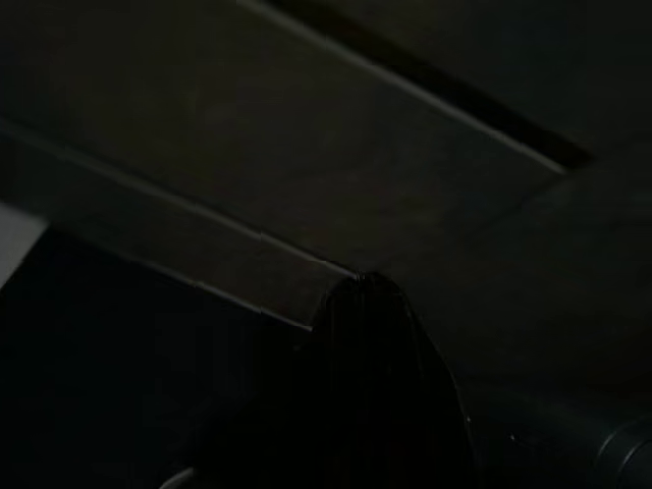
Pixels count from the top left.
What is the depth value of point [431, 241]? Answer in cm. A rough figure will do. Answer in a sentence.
In this image, the depth of point [431, 241] is roughly 37 cm.
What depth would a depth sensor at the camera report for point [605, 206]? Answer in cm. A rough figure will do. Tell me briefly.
The scene depth at point [605, 206] is 27 cm.
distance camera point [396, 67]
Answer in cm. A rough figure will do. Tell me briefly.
The depth of point [396, 67] is 23 cm.
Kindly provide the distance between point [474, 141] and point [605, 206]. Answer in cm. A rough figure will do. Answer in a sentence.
The direct distance between point [474, 141] and point [605, 206] works out to 10 cm.
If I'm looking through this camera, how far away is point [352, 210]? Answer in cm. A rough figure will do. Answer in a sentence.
Relative to the camera, point [352, 210] sits at a depth of 36 cm.
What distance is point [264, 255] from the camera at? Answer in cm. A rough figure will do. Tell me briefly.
The camera sees point [264, 255] at a depth of 50 cm.
